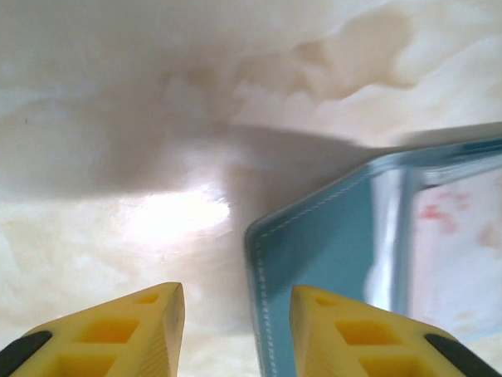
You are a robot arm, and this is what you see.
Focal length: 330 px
Is the pink blossom-print card sitting left or right of the fingertips? -> Right
Figure out the distance from the fingertips to the card holder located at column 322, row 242. -> 5.4 cm
How far in front of the tool tip does the pink blossom-print card sit along the approach axis, ignoring sideways offset? -> 3.9 cm
